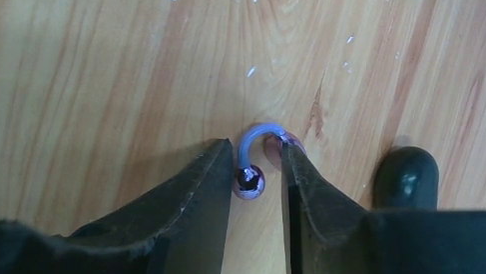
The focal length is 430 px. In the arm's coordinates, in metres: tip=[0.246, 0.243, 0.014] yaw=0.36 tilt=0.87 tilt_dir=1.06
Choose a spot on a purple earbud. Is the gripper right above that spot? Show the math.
Purple earbud: at (248, 182)
Going straight down, the gripper lands at: (237, 143)
Gap right in the image ~ 0.003 m
Gap up in the image ~ -0.017 m
Image right, in the arm's axes = (cos(yaw), sin(yaw)) = (cos(0.36), sin(0.36)) = (0.936, 0.352)
Image up, in the arm's axes = (-sin(yaw), cos(yaw)) = (-0.352, 0.936)
Move = gap right * image right + gap up * image up = 0.003 * (0.936, 0.352) + (-0.017) * (-0.352, 0.936) = (0.009, -0.015) m
New position = tip + move = (0.246, 0.243) + (0.009, -0.015) = (0.255, 0.228) m
Length of the move = sqrt(0.009**2 + (-0.015)**2) = 0.017 m
Lined up (within 0.02 m)? 0.017 < 0.02, so yes
